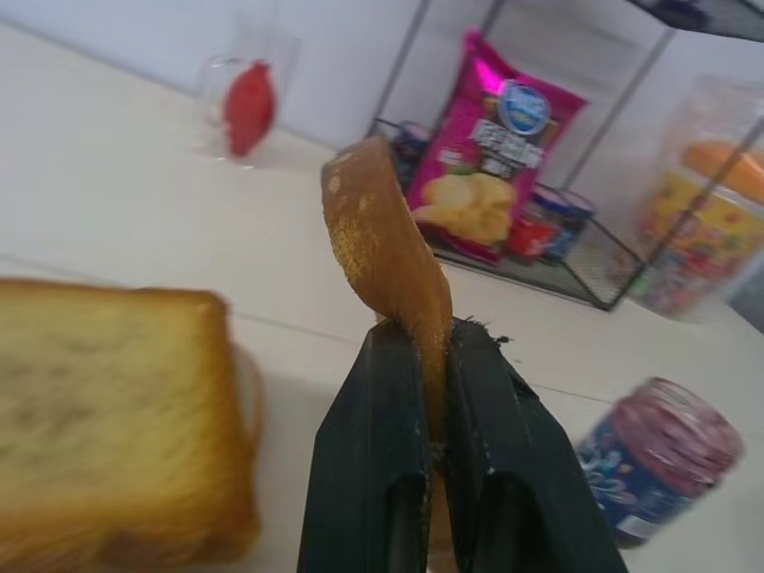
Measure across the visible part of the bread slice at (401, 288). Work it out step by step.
Real span ≈ 1.5 cm
Edges: (367, 304), (442, 271)
Span in pixels = sqrt((442 - 367)^2 + (304 - 271)^2) = 82 px
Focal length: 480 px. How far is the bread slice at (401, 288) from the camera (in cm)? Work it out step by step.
Distance = focal length * real span / span in pixels = 480 * 1.5 / 82 = 8.8 cm
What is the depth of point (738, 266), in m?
0.59
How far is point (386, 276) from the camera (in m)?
0.08
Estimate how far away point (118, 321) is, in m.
0.19
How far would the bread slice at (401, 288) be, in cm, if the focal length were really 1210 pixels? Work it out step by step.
Distance = focal length * real span / span in pixels = 1210 * 1.5 / 82 = 22.1 cm
